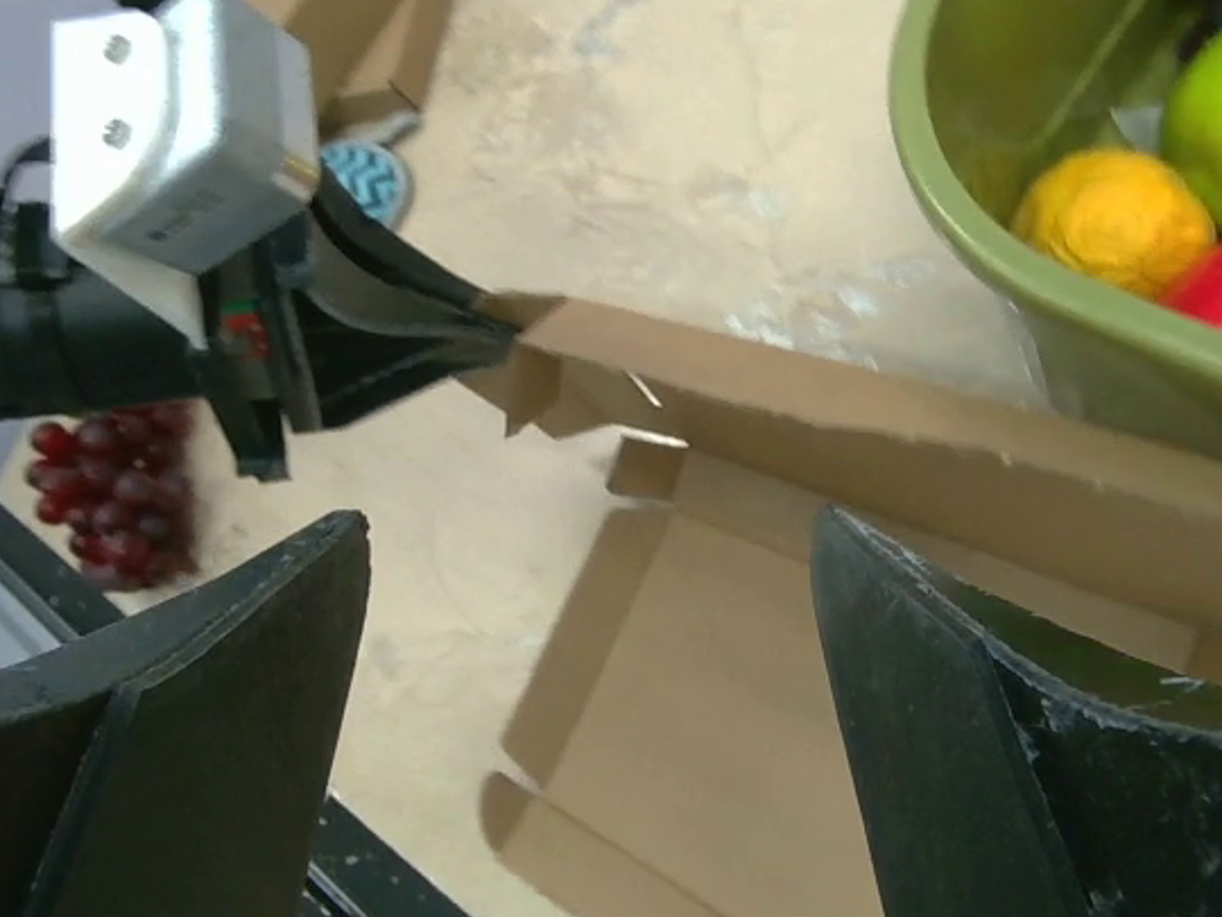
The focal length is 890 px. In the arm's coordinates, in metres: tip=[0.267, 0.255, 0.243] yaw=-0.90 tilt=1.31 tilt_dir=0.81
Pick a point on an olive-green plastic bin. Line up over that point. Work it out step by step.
Olive-green plastic bin: pixel (1044, 14)
Going straight down, the gripper lands at: (876, 673)
Gap right in the picture ≈ 0.096 m
Gap up in the picture ≈ 0.169 m
Picture right, in the arm's axes = (cos(yaw), sin(yaw)) = (cos(-0.90), sin(-0.90)) = (0.622, -0.783)
Picture up, in the arm's axes = (-sin(yaw), cos(yaw)) = (0.783, 0.622)
Move = gap right × picture right + gap up × picture up = 0.096 × (0.622, -0.783) + 0.169 × (0.783, 0.622) = (0.192, 0.030) m
New position = tip + move = (0.267, 0.255) + (0.192, 0.030) = (0.459, 0.285) m
Distance to move = √(0.192² + 0.030²) = 0.194 m
Lined up to begin with (within 0.02 m)? 0.194 ≥ 0.02, so no
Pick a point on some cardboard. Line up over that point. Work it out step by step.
Cardboard: pixel (677, 800)
Going straight down, the gripper lands at: (876, 673)
Gap right in the picture ≈ -0.084 m
Gap up in the picture ≈ -0.045 m
Picture right, in the arm's axes = (cos(yaw), sin(yaw)) = (cos(-0.90), sin(-0.90)) = (0.622, -0.783)
Picture up, in the arm's axes = (-sin(yaw), cos(yaw)) = (0.783, 0.622)
Move = gap right × picture right + gap up × picture up = -0.084 × (0.622, -0.783) + (-0.045) × (0.783, 0.622) = (-0.087, 0.038) m
New position = tip + move = (0.267, 0.255) + (-0.087, 0.038) = (0.180, 0.293) m
Distance to move = √((-0.087)² + 0.038²) = 0.095 m
Lined up to begin with (within 0.02 m)? 0.095 ≥ 0.02, so no
